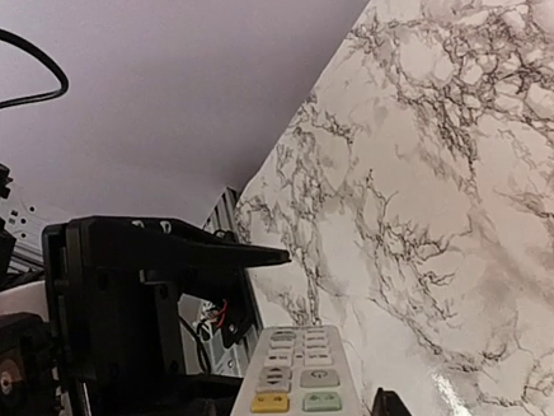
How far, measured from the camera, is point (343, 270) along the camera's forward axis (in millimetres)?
433

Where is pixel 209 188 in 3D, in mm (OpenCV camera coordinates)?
(-122, -34, 778)

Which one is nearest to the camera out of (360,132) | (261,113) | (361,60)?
(360,132)

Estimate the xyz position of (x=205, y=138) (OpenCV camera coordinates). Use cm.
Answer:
(-12.1, -11.7, 72.3)

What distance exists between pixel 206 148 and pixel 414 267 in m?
0.472

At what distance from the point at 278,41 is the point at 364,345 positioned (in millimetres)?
486

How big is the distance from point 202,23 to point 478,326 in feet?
1.827

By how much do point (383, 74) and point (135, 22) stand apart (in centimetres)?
37.3

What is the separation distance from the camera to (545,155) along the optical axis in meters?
0.275

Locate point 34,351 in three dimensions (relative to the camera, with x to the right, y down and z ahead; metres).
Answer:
(-0.087, 0.052, 0.135)

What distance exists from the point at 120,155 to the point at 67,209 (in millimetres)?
149

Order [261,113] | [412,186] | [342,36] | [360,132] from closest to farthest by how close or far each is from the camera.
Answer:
[412,186] < [360,132] < [342,36] < [261,113]

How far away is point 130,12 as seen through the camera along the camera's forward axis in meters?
0.584

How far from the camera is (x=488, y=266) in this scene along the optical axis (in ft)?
0.952

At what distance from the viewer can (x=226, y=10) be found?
2.018 ft

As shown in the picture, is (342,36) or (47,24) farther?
(342,36)

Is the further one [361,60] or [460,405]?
[361,60]

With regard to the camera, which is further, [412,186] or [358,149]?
[358,149]

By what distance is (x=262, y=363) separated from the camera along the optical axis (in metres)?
0.144

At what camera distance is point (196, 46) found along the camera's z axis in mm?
635

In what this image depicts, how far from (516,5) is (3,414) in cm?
46.3

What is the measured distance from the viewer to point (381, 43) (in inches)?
20.60

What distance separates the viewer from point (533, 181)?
0.279 m
